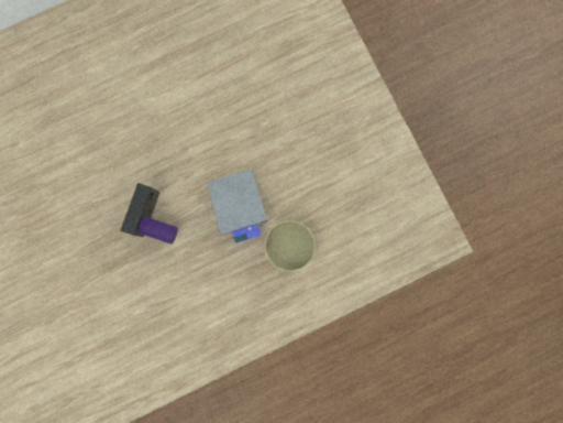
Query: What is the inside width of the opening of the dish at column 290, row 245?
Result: 0.10 metres
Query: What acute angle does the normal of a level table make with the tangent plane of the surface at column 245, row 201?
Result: 72 deg
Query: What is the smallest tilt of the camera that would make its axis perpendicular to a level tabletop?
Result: 6 deg
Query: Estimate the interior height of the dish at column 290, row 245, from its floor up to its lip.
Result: 0.04 metres
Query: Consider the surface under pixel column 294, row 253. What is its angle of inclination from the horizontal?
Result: 0 deg
